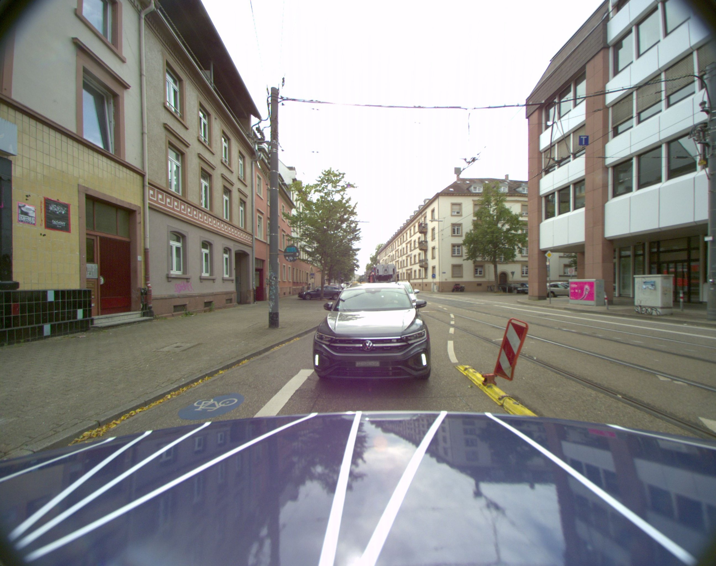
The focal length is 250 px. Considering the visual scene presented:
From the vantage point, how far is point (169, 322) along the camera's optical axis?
9.43 metres

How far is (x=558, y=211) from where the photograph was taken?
1772 cm

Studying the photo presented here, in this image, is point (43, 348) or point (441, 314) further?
point (441, 314)

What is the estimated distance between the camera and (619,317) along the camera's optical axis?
11.3 metres

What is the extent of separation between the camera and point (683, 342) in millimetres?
6741

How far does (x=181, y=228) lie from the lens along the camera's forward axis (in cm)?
1071

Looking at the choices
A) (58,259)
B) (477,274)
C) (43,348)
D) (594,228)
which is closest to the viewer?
(43,348)

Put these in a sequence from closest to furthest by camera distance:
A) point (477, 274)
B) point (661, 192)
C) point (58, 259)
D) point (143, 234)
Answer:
point (58, 259)
point (143, 234)
point (661, 192)
point (477, 274)

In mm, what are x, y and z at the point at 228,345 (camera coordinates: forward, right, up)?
(6702, -3499, -1584)

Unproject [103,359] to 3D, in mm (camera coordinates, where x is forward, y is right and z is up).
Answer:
(5127, -5216, -1501)

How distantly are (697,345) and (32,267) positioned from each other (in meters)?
16.0

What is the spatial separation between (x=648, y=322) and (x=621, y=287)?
35.0ft

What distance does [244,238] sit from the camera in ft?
56.4

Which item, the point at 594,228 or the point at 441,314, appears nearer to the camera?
the point at 441,314

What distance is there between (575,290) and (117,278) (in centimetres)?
2207

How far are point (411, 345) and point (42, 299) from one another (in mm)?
8312

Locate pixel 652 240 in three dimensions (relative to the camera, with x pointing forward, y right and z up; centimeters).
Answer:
(1419, 1656, 257)

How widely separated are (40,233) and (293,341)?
6.31 m

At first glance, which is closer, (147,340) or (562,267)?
(147,340)

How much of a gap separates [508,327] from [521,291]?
90.9ft

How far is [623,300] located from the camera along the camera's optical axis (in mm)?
17351

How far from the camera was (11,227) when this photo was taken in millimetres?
5300

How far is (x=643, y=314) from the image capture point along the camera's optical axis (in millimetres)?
10740
